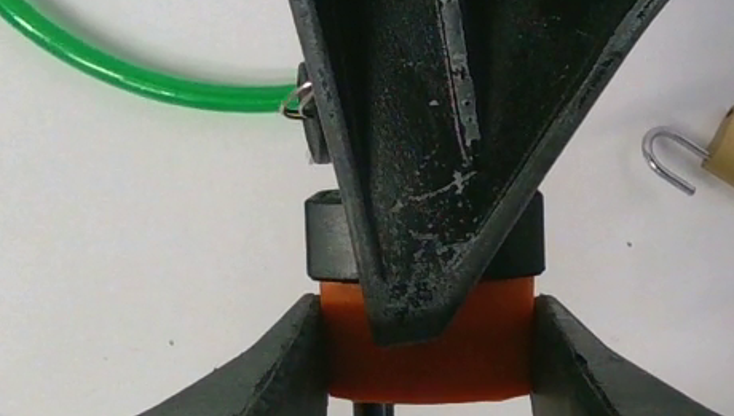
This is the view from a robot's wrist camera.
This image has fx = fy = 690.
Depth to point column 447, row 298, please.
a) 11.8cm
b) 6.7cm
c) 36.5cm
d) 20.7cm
a)
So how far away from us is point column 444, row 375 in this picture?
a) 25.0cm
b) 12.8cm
b)
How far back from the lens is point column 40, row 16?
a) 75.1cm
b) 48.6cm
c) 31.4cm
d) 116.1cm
c)
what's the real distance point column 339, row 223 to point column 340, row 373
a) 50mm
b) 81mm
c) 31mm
c)
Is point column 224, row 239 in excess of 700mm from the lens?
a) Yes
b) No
b)
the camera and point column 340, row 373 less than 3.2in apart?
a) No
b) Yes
a)
